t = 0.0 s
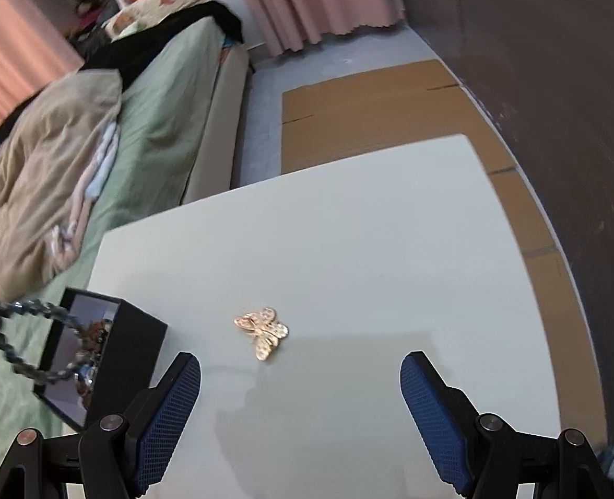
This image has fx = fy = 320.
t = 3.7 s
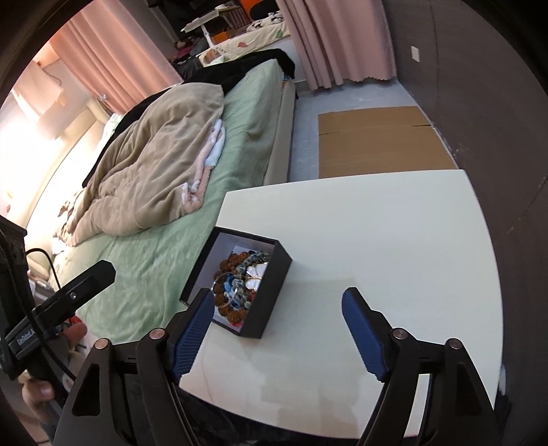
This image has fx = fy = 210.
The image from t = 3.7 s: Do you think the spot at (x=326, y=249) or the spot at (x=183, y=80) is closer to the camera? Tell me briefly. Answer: The spot at (x=326, y=249), it seems.
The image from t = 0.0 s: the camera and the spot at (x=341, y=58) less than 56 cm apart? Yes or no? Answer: No
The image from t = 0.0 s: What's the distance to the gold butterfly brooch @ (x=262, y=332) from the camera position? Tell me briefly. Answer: Depth: 23 cm.
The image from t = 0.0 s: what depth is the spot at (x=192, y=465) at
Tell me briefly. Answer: Depth: 19 cm.
